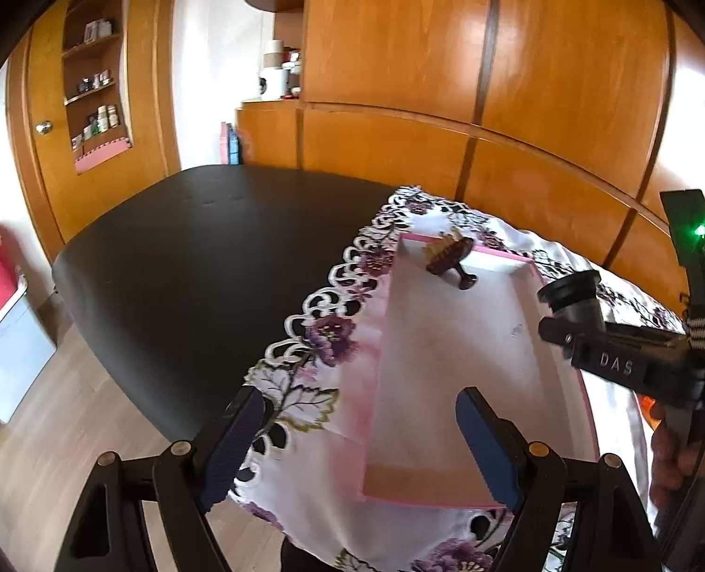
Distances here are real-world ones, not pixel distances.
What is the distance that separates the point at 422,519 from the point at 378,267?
0.27 metres

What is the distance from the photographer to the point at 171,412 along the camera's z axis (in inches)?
7.79

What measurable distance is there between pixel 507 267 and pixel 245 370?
0.34 metres

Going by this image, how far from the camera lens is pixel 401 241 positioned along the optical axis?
0.36 metres

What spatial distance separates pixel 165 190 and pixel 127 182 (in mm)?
1168

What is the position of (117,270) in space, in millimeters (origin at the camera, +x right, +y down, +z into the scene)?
(-372, -34, 343)

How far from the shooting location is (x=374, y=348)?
0.825 feet

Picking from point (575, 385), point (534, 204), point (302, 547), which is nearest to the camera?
point (302, 547)

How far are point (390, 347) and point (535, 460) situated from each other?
0.634 ft

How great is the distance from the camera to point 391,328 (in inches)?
10.55

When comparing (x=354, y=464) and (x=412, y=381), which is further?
(x=412, y=381)

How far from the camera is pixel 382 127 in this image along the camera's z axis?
1.770ft

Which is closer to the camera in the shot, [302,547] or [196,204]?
[302,547]

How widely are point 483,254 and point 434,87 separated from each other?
361mm

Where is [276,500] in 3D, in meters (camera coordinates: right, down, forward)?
(-0.055, 0.148, 0.155)

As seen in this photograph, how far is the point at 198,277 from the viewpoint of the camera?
328mm

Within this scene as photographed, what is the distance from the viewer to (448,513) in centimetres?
14.5

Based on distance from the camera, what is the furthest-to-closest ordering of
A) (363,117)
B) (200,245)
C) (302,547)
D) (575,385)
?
(363,117) > (200,245) > (575,385) > (302,547)

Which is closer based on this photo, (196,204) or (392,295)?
(392,295)

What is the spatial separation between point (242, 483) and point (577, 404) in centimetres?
28.7

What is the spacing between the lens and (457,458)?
0.17 metres

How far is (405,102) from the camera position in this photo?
488 mm

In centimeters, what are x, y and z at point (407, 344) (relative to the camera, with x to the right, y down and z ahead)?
(5.0, 5.3, 25.4)
